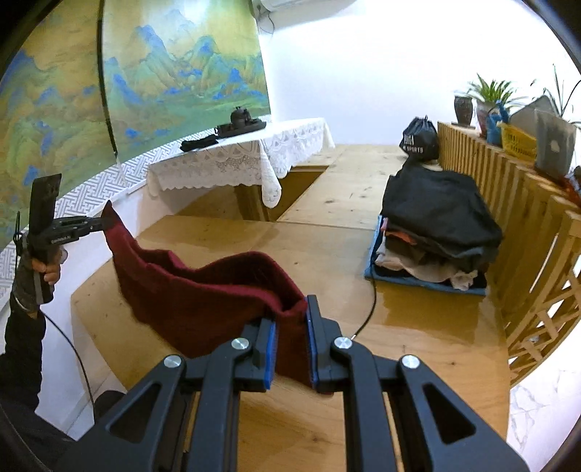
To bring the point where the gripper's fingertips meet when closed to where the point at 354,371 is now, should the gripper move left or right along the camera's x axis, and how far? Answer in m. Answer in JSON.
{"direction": "right", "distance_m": 0.019}

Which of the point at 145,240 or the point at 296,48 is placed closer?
the point at 145,240

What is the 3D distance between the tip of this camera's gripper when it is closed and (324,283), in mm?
361

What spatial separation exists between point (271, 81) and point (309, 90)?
14.72 inches

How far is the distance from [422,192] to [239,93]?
1511mm

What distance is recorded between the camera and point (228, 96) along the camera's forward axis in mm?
1254

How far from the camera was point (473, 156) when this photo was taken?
53.0 centimetres

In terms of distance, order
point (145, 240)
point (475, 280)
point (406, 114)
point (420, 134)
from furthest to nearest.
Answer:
point (406, 114) > point (420, 134) > point (145, 240) > point (475, 280)

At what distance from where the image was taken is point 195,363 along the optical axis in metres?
0.070

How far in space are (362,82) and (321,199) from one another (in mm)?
1233

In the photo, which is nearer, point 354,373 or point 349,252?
point 354,373

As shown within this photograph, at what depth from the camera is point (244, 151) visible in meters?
0.627

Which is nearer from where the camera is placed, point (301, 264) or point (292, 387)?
point (292, 387)

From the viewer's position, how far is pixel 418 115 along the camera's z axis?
4.232 feet

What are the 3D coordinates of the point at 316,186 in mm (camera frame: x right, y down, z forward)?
(106, -240, 963)

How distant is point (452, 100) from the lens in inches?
42.60

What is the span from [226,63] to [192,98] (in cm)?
44.1

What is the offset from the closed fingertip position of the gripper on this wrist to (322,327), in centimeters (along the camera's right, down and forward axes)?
(1.2, 0.0, -4.0)

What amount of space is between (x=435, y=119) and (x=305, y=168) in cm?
111.8

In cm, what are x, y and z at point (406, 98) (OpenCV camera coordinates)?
(85.4, -106.6, 126.1)

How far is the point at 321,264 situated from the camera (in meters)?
0.533

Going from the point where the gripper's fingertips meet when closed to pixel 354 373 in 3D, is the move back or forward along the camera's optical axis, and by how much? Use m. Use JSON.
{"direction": "back", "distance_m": 0.068}

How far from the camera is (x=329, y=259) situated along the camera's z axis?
0.542 meters

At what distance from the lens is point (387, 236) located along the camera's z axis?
40.8cm

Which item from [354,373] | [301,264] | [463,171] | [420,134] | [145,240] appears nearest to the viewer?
[354,373]

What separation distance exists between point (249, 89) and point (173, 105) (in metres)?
0.735

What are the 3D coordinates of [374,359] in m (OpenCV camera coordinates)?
(0.029, 0.042, 0.067)
